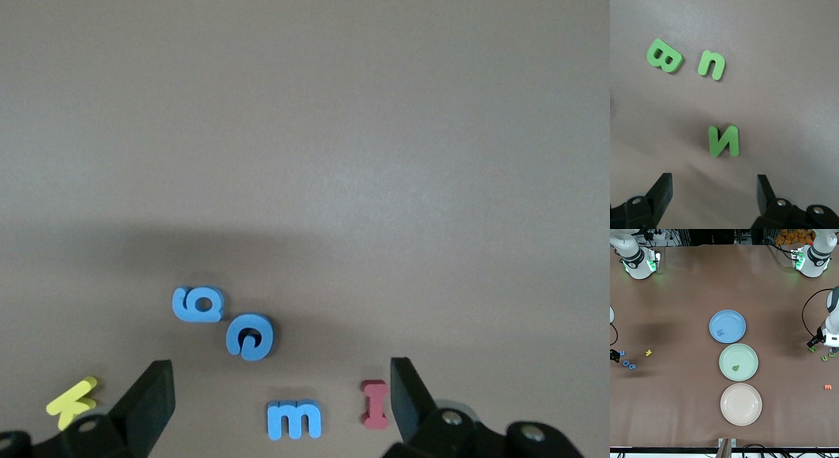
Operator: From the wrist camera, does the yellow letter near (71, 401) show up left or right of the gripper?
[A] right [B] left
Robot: B
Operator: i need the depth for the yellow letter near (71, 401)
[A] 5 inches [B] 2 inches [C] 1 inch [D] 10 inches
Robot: D
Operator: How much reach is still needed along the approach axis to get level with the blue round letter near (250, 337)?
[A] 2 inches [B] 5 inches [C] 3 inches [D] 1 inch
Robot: C
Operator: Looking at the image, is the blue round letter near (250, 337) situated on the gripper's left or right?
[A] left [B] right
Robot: A
